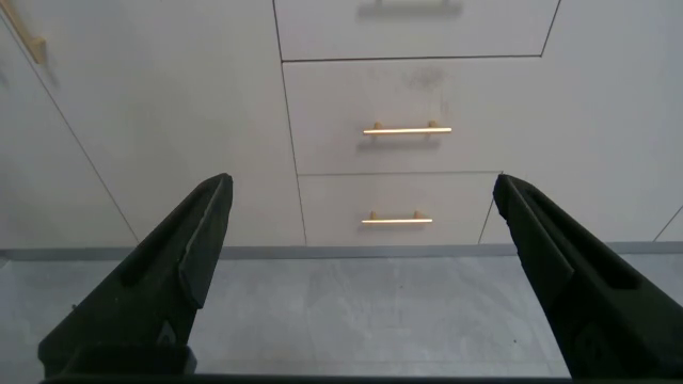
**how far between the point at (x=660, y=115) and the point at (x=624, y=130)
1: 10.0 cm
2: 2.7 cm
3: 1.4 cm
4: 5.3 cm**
4

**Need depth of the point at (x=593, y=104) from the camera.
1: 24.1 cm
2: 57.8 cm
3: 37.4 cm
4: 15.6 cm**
2

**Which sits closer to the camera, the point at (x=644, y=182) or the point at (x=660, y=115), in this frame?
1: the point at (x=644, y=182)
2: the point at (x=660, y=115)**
2

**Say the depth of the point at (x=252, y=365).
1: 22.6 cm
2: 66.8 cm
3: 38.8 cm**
2

